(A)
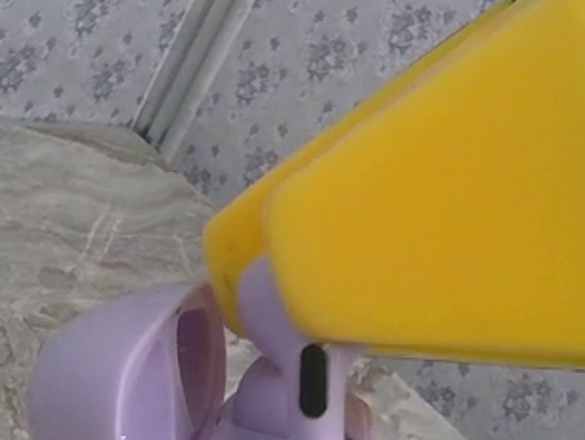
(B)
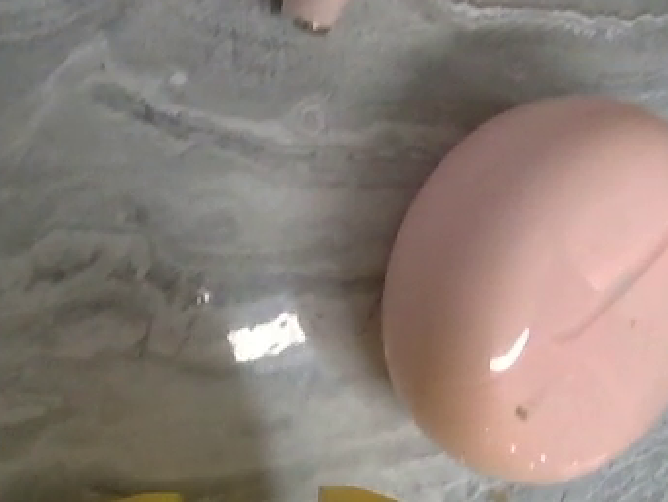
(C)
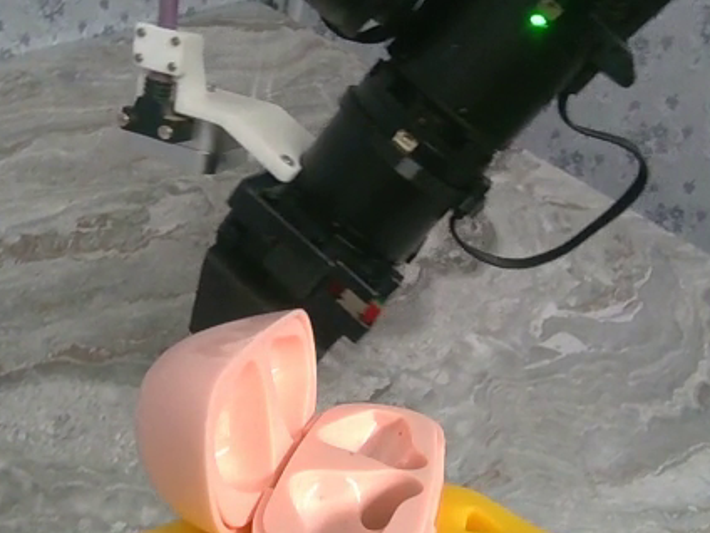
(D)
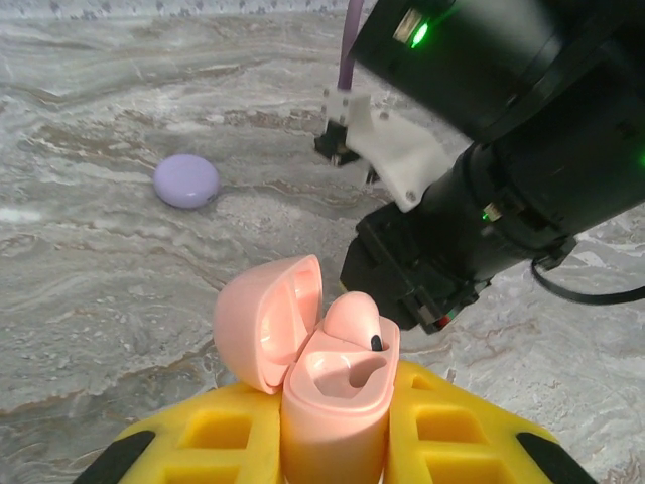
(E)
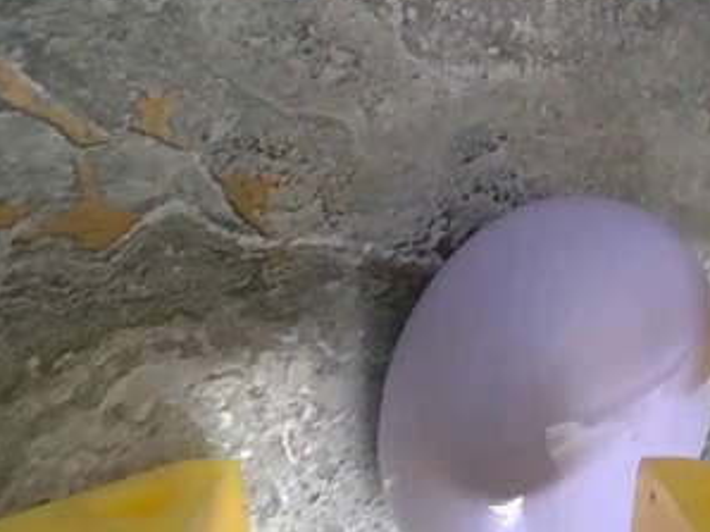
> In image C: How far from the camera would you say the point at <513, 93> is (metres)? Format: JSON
{"result_m": 0.217}
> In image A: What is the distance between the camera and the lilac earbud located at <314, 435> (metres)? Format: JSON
{"result_m": 0.078}
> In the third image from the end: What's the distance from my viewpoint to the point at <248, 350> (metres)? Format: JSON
{"result_m": 0.079}
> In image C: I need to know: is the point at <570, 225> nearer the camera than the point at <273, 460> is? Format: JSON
{"result": false}
